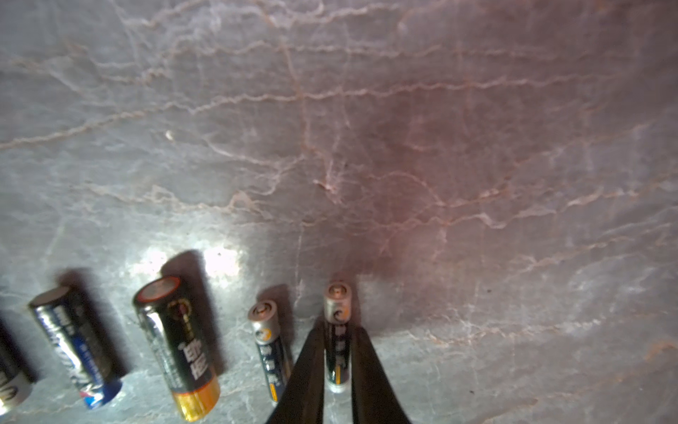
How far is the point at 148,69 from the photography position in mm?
62

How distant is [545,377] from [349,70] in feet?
0.544

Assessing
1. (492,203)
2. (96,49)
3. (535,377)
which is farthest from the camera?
(535,377)

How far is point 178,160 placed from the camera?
0.069 metres

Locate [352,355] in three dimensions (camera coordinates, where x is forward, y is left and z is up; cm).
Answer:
(8.0, -0.6, -4.6)

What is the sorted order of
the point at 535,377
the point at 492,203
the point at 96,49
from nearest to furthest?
the point at 96,49
the point at 492,203
the point at 535,377

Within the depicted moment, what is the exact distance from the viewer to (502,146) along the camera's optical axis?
79mm

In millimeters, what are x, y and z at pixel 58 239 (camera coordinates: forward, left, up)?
(73, 85, -9)

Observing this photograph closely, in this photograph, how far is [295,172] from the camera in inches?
2.93

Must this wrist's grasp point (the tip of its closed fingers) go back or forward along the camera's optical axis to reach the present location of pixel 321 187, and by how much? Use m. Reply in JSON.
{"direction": "back", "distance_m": 0.019}

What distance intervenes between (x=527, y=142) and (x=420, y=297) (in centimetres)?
6.4

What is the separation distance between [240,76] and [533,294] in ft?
0.445

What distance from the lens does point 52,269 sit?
7.6 centimetres

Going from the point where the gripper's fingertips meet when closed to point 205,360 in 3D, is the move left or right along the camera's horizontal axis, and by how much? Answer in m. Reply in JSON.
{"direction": "left", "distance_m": 0.047}

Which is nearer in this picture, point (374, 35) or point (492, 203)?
point (374, 35)

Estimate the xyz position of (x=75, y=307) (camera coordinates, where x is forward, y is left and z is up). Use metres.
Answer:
(0.076, 0.083, -0.030)

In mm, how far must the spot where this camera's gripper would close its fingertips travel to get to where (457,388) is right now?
71

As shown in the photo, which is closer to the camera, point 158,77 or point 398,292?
point 158,77

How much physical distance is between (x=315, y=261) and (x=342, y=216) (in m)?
0.019

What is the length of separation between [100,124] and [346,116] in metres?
0.068

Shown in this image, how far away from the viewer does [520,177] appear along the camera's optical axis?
0.083m

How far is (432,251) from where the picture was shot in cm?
8.9

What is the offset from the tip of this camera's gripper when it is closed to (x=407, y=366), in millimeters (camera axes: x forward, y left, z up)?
(13, -33, -17)

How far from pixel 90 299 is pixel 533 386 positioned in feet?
0.654

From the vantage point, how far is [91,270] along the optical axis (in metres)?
0.077

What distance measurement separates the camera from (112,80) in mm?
61
